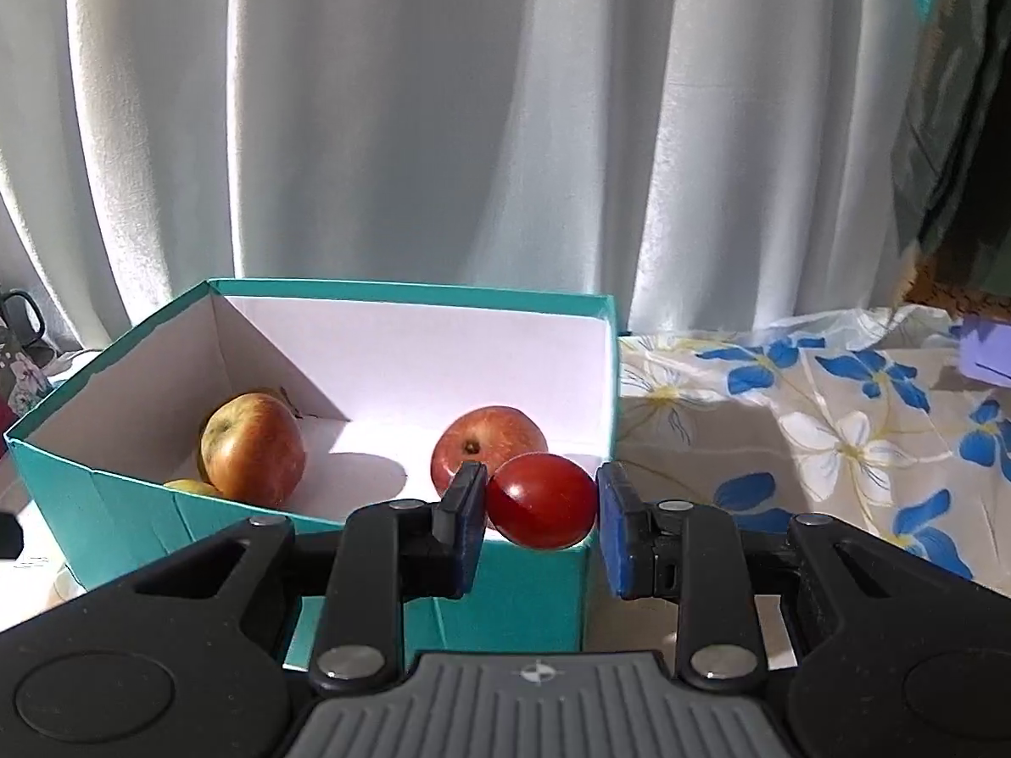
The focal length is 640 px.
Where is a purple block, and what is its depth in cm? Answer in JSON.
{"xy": [1008, 353], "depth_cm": 34.6}
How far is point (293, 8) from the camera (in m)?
0.40
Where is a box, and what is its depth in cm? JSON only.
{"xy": [104, 503], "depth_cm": 22.1}
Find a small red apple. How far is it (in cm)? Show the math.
Position in the image: (488, 438)
Edges: (430, 464), (532, 421)
Apparent size = √((532 - 430)² + (464 - 421)²) = 111 px
True size ≈ 6.1 cm
Distance from the camera = focal length × true size / apparent size = 640 × 6.1 / 111 = 35.2 cm
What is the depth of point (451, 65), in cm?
45.4
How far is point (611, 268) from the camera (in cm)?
54.4
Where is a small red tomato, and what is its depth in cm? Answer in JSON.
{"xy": [540, 503], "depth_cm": 12.8}
